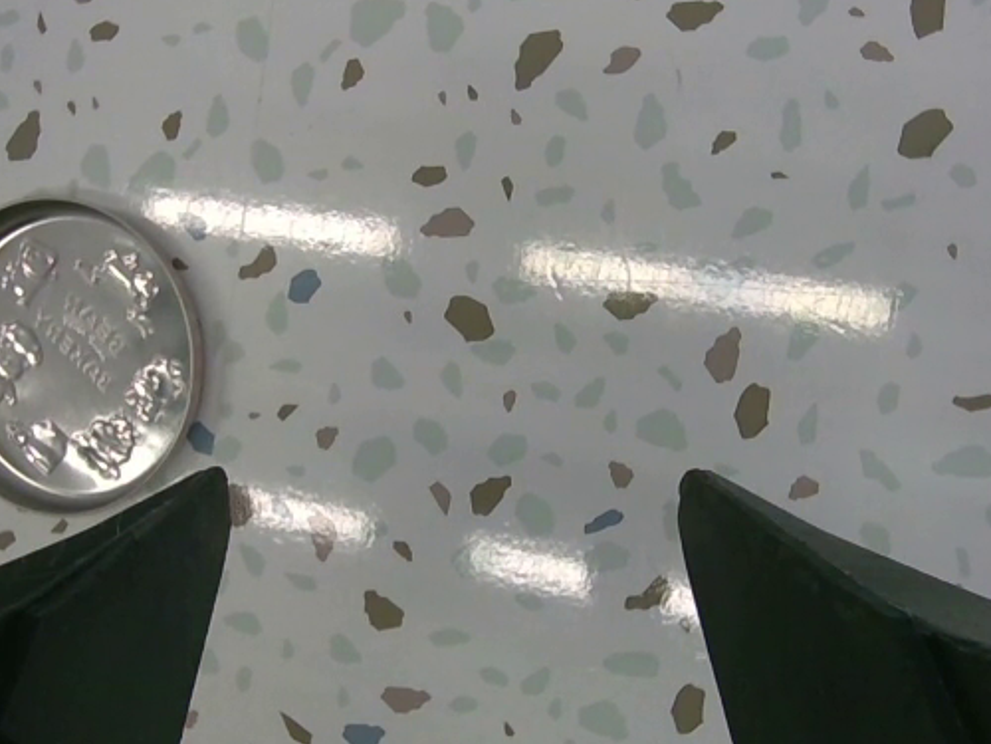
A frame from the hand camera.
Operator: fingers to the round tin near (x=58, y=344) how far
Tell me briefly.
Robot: My estimate: 26.9 centimeters.
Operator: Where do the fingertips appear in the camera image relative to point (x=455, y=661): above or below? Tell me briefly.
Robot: The fingertips appear above point (x=455, y=661) in the camera image.
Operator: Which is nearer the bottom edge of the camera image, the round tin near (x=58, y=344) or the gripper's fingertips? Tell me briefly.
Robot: The gripper's fingertips are closer to the bottom edge than the round tin near (x=58, y=344).
